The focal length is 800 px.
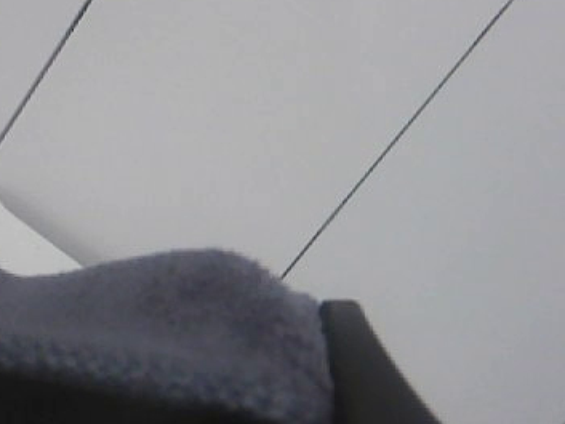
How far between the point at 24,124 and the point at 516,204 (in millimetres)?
545

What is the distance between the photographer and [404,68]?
31.50 inches

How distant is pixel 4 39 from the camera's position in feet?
2.86

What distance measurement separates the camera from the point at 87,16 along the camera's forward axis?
33.28 inches

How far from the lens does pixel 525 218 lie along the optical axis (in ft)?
2.74

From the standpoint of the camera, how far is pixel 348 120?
0.83m

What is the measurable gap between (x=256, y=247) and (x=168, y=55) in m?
0.23

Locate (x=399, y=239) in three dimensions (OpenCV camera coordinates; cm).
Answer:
(12.7, 2.9, 87.0)

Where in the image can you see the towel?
(119, 309)

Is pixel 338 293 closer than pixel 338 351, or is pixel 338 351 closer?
pixel 338 351

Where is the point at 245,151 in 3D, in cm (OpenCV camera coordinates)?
(-4.0, -6.6, 86.5)

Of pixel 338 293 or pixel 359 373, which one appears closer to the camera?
pixel 359 373

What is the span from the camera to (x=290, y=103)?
0.84m

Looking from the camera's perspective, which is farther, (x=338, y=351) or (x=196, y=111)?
(x=196, y=111)

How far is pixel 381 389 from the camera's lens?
0.09 m

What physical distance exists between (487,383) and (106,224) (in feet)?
1.53

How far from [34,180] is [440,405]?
0.53 meters

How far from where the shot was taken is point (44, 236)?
0.95 metres
